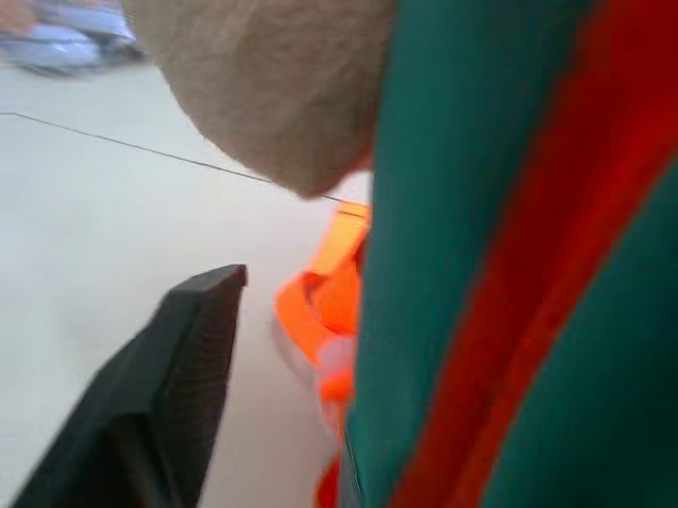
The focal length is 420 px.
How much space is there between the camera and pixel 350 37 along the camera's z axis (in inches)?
2.37

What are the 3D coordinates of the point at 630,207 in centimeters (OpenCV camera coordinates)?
(3.0, -0.5, 4.2)

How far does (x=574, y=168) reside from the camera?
0.047 meters

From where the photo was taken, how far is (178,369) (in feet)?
0.205

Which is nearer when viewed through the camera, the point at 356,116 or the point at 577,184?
the point at 577,184

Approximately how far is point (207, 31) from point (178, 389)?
0.190 feet

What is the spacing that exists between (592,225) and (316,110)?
43mm

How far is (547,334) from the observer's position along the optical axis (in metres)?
0.049

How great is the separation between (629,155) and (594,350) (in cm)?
2.1

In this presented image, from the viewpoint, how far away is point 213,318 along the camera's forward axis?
7.7cm

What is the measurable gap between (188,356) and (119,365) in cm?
1.0

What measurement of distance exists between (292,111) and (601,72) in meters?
0.044

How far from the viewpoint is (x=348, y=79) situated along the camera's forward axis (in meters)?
0.064

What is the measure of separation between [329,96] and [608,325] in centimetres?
4.9

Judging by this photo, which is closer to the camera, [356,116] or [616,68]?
[616,68]

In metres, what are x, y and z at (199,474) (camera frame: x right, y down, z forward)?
(-0.023, 0.038, 0.070)

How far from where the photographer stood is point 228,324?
0.087 meters

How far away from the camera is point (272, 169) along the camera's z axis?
0.270 ft

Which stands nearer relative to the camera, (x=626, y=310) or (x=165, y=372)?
(x=626, y=310)

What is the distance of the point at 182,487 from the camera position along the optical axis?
0.212 feet

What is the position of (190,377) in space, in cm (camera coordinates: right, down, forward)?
(-2.3, 2.0, 6.6)
